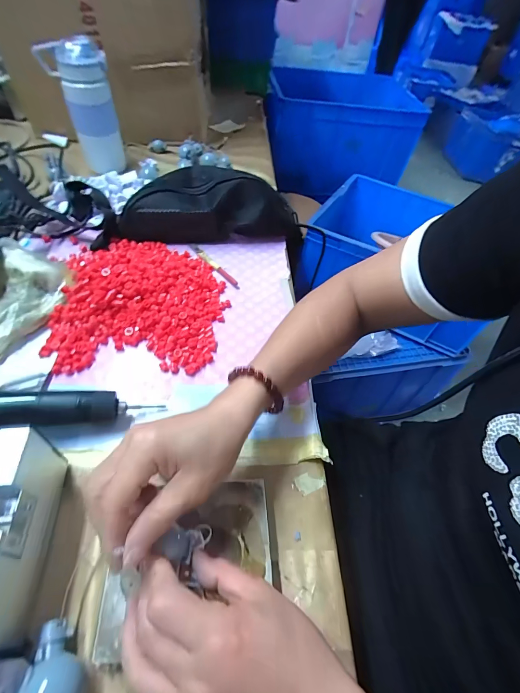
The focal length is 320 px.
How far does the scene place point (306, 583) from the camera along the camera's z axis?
0.817 ft

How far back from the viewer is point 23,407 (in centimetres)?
28.0

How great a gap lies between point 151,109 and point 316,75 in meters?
1.60

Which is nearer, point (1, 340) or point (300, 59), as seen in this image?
point (1, 340)

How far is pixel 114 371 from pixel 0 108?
44.40 inches

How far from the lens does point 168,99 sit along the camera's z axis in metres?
0.78

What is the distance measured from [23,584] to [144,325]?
0.837 feet

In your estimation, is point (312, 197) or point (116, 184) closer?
point (116, 184)

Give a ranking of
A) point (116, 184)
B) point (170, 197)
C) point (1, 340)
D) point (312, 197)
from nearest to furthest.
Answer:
point (1, 340)
point (170, 197)
point (116, 184)
point (312, 197)

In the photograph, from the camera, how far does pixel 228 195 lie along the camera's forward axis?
1.578 feet

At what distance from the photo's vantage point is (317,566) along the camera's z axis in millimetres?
256

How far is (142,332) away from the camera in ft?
1.26

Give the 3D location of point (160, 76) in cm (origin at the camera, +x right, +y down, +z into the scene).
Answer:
(-22.2, -60.4, 71.6)

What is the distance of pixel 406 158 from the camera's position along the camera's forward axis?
142.0 centimetres

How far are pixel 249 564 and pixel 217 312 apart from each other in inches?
10.93

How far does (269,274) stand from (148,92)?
2.084 feet

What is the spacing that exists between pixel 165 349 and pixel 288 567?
0.816 feet

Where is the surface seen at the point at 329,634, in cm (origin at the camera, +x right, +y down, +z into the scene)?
(5.0, 21.0, 23.4)

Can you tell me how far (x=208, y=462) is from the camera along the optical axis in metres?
0.20

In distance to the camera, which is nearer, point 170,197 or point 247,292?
point 247,292

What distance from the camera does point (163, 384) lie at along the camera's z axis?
0.35 meters

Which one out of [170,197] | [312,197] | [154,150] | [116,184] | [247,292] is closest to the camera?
[247,292]

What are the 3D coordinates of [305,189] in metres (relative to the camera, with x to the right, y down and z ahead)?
(0.190, -0.649, 1.328)
